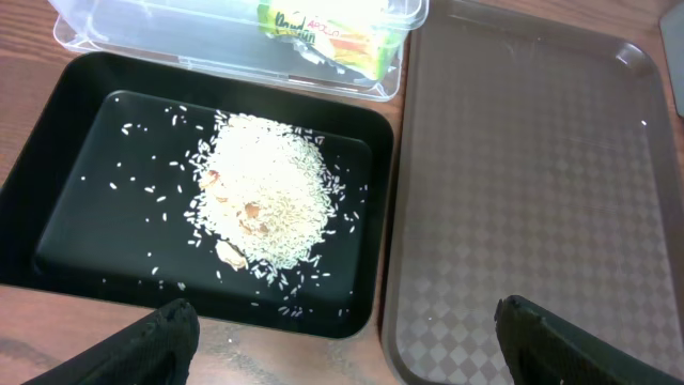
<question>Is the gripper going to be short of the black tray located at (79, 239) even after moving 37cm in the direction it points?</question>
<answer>No.</answer>
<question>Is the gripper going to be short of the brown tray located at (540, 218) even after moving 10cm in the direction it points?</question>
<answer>Yes.</answer>
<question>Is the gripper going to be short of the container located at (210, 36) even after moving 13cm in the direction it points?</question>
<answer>Yes.</answer>
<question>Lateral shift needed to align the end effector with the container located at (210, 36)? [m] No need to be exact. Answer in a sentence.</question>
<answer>The lateral offset of the container located at (210, 36) from the gripper fingertips is 0.12m to the left.</answer>
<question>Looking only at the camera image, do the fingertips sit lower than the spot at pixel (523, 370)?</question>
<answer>No.</answer>
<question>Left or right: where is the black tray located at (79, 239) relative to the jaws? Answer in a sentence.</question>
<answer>Aligning the TCP with the black tray located at (79, 239) requires a shift to the left.</answer>
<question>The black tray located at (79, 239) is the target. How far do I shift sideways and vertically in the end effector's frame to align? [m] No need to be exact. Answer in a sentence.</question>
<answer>To center the black tray located at (79, 239) on the tool axis, the gripper moves 0.21m to the left and 0.08m down.</answer>
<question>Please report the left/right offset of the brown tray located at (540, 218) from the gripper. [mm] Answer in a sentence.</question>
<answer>To line the gripper up with the brown tray located at (540, 218), it needs to move 190mm to the right.</answer>
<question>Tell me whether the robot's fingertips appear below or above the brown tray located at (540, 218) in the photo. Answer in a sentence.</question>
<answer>In the photo, the robot's fingertips are below the brown tray located at (540, 218).</answer>
